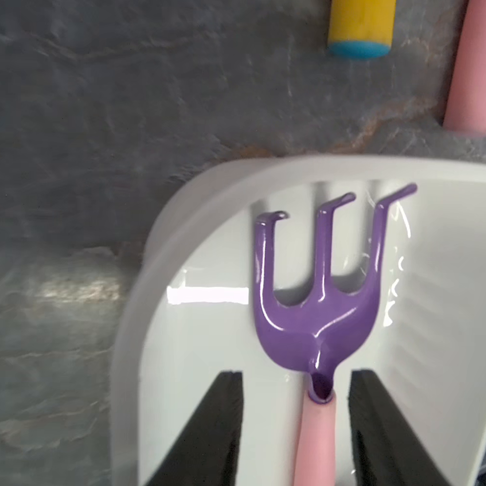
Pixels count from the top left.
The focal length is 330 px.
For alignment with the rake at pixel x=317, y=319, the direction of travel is right.
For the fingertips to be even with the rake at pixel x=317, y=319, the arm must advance 5.9 cm.
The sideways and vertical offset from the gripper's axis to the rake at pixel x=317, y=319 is 1.3 cm to the right and 3.4 cm down.
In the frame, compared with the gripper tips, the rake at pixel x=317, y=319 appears higher.
